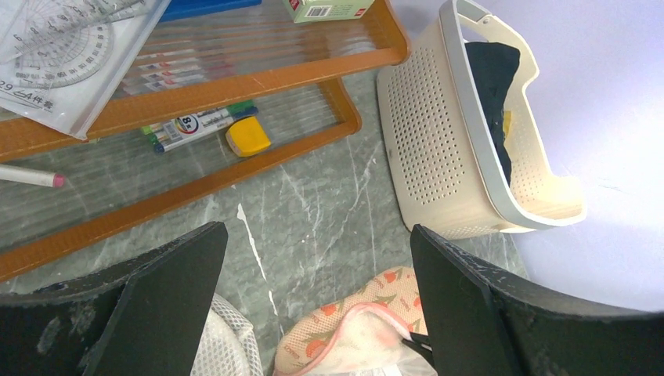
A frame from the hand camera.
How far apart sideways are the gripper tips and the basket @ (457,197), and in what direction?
0.183 m right
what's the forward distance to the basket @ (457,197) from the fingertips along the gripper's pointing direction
0.214 m
